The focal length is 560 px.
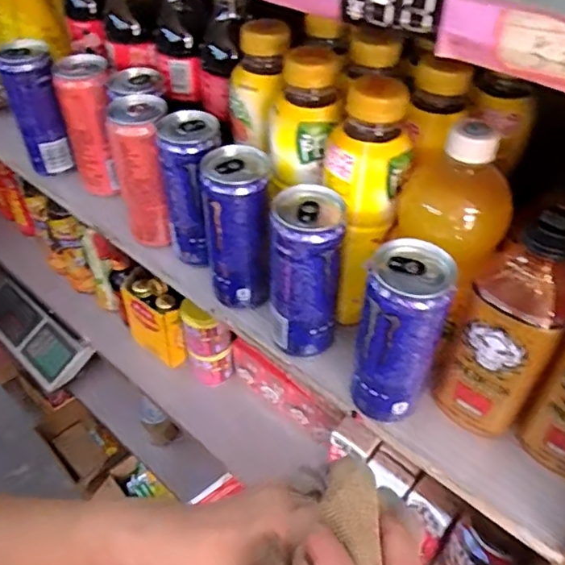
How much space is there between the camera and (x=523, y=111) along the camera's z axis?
1.436ft

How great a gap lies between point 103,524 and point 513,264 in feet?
0.929

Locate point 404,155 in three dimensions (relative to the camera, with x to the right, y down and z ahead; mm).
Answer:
(86, -90, 397)

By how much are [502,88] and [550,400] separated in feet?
0.801

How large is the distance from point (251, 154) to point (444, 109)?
0.509 feet

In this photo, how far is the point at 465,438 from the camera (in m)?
0.447

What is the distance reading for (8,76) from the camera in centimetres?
59.2

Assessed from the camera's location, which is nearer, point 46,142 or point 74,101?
point 74,101

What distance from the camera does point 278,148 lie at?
44.3cm

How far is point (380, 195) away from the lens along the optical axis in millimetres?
412

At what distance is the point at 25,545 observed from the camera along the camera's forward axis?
0.317m

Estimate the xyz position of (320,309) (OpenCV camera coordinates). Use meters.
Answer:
(0.030, 0.021, 0.443)

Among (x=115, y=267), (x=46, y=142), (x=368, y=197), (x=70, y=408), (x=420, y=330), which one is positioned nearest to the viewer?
(x=420, y=330)

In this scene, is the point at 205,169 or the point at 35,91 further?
the point at 35,91

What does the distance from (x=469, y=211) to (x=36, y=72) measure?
47.4 cm

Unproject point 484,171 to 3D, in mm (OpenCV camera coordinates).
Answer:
(133, -74, 371)

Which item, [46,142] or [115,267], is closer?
[46,142]

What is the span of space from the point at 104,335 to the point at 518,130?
101.7 cm

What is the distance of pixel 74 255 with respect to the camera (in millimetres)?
919

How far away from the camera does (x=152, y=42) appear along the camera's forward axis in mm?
560

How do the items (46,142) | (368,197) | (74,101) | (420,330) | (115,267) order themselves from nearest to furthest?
(420,330), (368,197), (74,101), (46,142), (115,267)

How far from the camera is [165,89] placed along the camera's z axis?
21.86 inches

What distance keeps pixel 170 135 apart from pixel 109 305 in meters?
0.512
